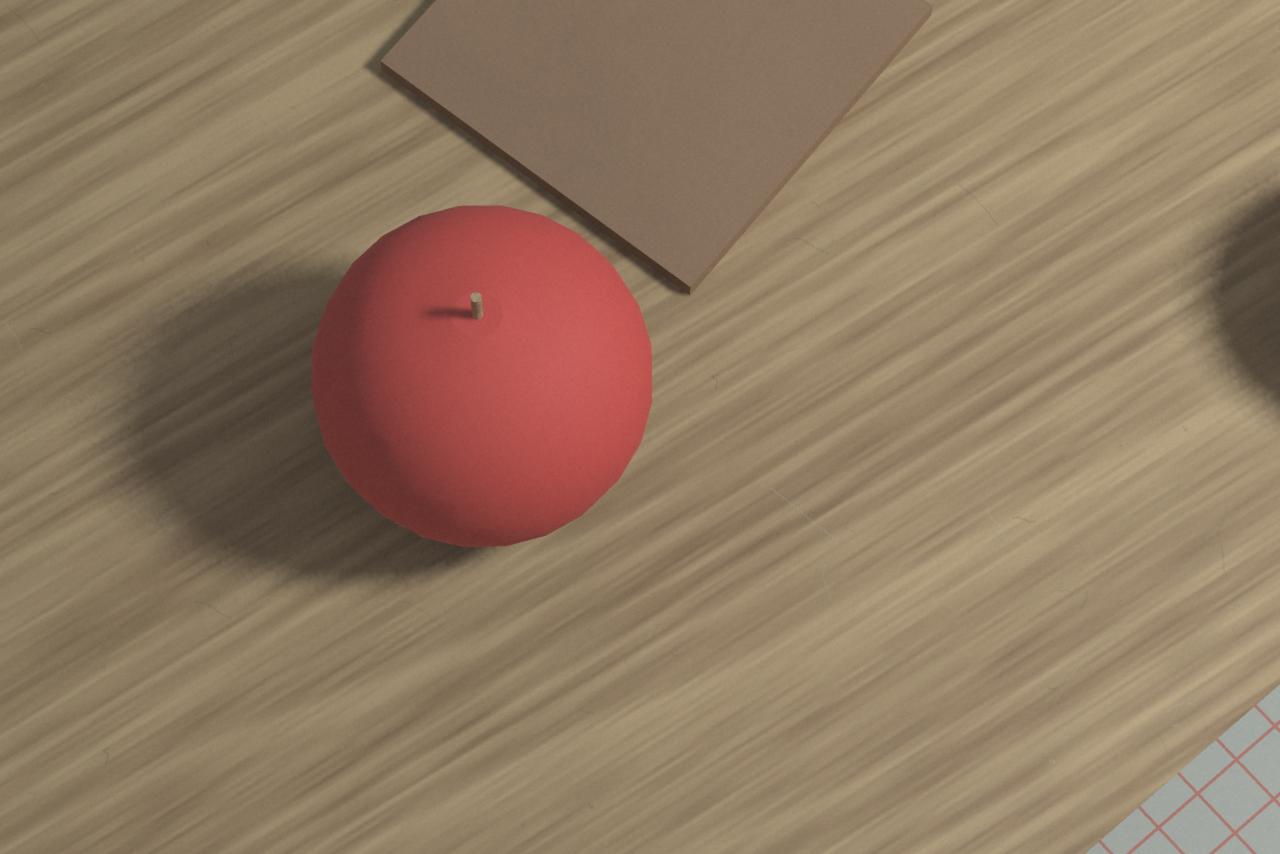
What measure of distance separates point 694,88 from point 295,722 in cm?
19.2

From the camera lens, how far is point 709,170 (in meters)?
1.017

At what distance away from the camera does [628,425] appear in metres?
0.945

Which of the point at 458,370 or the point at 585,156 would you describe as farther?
the point at 585,156

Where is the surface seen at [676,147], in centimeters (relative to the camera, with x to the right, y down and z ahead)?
(0.9, -7.0, 101.9)

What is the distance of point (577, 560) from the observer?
984 mm

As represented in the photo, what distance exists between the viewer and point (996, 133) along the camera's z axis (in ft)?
3.369

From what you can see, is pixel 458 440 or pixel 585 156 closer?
pixel 458 440

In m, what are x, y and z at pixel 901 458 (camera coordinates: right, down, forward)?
(0.064, 0.008, 0.995)

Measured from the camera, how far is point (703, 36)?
1.030 metres

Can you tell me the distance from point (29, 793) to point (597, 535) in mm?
150

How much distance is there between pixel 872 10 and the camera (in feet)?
3.390

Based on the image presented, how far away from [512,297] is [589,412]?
0.105 feet

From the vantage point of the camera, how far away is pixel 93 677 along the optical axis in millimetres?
973

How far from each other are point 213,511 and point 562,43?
15.1 centimetres

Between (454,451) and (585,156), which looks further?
(585,156)

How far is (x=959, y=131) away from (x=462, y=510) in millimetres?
179

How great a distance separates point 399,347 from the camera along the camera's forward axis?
0.927 metres

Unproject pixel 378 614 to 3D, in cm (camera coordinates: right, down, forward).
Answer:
(-6.3, 4.5, 97.9)

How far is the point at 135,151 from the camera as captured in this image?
3.359ft
